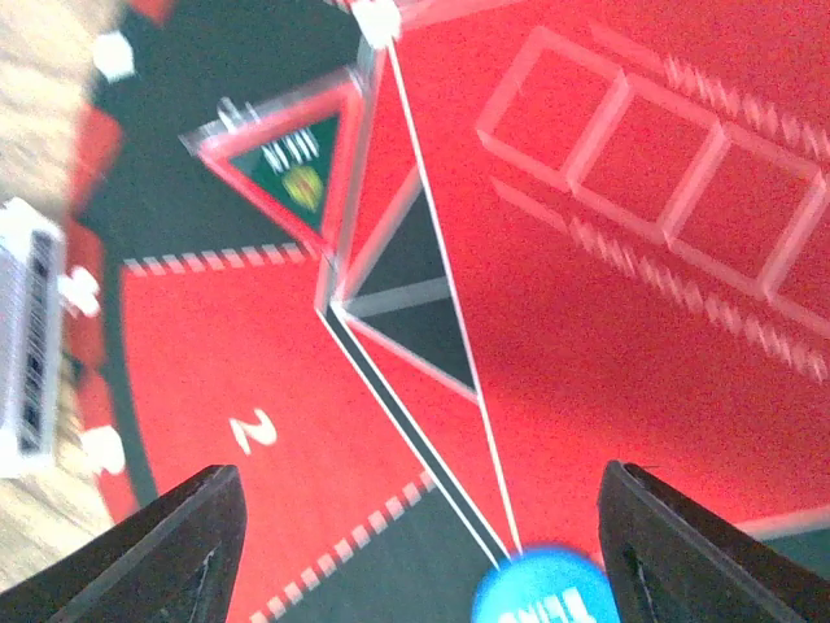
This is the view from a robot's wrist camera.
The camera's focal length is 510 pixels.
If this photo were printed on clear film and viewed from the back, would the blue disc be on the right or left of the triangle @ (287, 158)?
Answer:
left
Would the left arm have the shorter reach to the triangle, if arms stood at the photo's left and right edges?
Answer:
yes
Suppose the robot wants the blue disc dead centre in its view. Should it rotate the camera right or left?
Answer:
right
